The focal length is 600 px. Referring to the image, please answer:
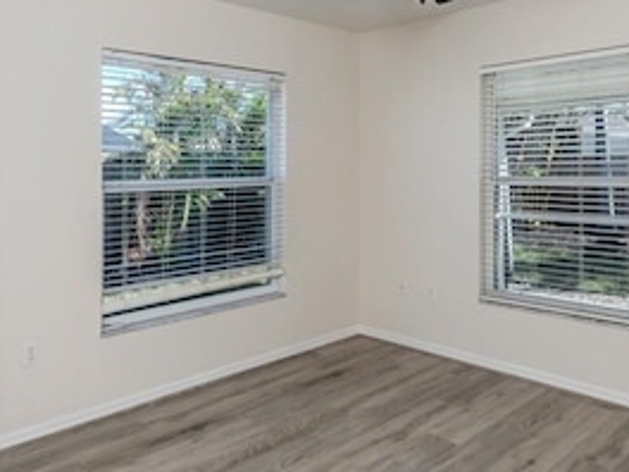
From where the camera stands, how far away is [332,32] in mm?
4656

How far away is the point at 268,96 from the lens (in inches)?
174

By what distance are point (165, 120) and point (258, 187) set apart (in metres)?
0.84

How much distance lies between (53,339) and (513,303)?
2.82 m

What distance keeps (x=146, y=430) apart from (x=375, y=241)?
89.7 inches

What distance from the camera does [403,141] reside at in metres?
4.62

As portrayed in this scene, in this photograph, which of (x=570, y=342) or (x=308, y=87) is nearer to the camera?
(x=570, y=342)

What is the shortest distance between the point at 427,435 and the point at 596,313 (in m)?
1.33

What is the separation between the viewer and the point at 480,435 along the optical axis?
316cm

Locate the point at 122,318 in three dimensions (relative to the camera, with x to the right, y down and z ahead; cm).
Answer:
(-112, 48, 383)

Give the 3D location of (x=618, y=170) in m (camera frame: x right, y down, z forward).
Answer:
(1.85, -0.40, 3.43)

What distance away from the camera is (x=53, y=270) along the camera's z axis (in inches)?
138

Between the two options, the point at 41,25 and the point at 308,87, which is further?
the point at 308,87

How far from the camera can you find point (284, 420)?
3.46m

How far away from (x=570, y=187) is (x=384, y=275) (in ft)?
5.61

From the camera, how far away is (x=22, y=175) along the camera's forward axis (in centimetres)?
336

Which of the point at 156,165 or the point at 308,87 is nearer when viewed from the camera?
the point at 156,165

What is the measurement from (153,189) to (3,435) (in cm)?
152

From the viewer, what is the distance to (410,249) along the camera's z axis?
15.3ft

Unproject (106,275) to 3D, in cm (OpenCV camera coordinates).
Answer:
(-119, 21, 372)

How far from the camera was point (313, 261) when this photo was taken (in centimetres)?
474
